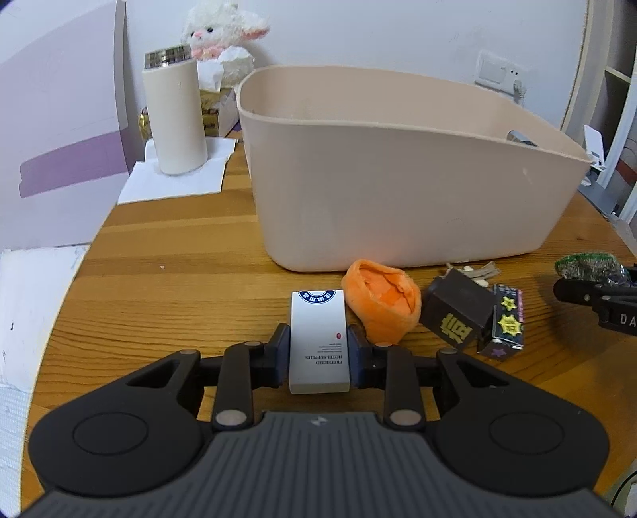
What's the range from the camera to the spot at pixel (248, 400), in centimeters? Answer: 6.7 cm
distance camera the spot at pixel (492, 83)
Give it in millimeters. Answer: 564 mm
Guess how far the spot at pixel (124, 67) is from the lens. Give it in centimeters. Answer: 43.7 cm
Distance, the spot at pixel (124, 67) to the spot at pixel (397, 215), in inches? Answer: 26.0 in
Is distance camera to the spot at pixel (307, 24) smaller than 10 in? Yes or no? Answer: no
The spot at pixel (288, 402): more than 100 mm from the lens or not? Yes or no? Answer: yes
